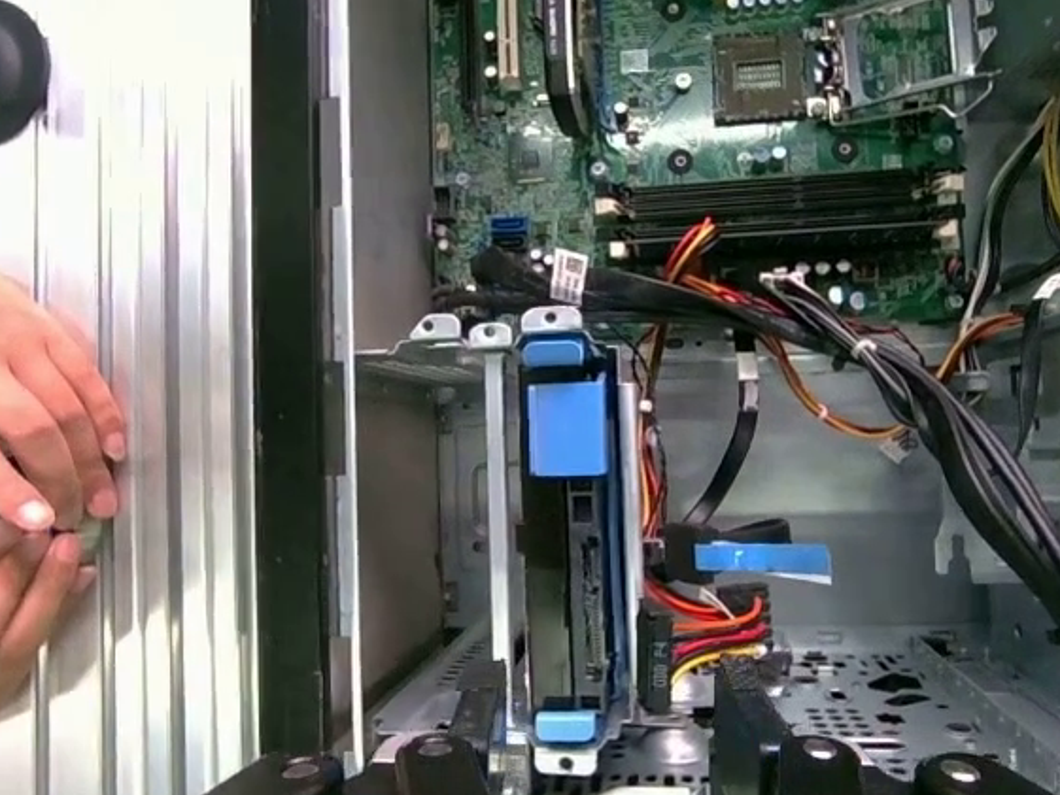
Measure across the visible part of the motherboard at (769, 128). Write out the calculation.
Actual size: about 24.4 cm
Endpoints: (433, 128), (958, 128)
Size in pixels = 958 - 433 = 525 px
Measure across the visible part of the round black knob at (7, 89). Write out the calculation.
Actual size: about 7.6 cm
Endpoints: (7, 2), (7, 140)
Size in pixels = 140 - 2 = 138 px
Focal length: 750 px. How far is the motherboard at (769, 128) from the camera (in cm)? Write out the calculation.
Distance from the camera = focal length * actual size / size in pixels = 750 * 24.4 / 525 = 34.9 cm
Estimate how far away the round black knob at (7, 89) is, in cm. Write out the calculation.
Distance from the camera = focal length * actual size / size in pixels = 750 * 7.6 / 138 = 41.3 cm
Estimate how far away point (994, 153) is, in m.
0.342
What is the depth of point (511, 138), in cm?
36.1
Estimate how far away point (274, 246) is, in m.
0.207
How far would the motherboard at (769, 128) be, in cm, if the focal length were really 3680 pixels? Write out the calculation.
Distance from the camera = focal length * actual size / size in pixels = 3680 * 24.4 / 525 = 171.0 cm
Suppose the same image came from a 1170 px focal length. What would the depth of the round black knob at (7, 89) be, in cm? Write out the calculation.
Distance from the camera = focal length * actual size / size in pixels = 1170 * 7.6 / 138 = 64.4 cm
